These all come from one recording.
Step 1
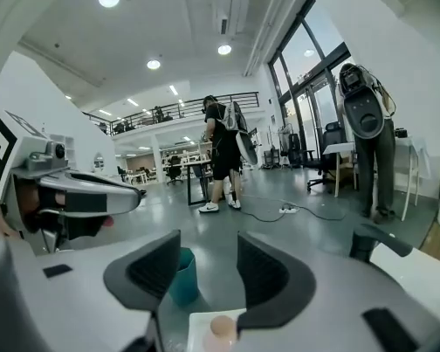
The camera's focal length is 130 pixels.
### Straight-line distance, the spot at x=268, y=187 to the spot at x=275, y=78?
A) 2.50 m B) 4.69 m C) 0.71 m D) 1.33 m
B)

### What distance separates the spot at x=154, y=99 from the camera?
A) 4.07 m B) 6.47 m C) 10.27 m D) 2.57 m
B)

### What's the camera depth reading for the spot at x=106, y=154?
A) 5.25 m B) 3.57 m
B)

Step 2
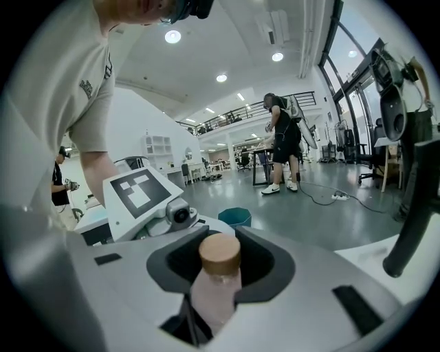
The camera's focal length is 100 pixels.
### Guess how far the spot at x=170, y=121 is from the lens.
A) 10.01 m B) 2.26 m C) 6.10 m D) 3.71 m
D)

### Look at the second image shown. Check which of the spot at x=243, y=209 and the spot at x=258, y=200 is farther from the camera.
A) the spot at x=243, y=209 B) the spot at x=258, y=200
B)

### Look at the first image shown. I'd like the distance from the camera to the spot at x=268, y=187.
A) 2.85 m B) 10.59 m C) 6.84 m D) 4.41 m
A)

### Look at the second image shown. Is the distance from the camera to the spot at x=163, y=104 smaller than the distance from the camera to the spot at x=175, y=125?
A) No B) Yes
A)

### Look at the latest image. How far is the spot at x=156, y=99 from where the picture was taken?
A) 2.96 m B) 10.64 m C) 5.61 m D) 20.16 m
C)

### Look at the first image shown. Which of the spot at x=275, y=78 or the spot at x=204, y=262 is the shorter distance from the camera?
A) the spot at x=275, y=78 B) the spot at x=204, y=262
B)

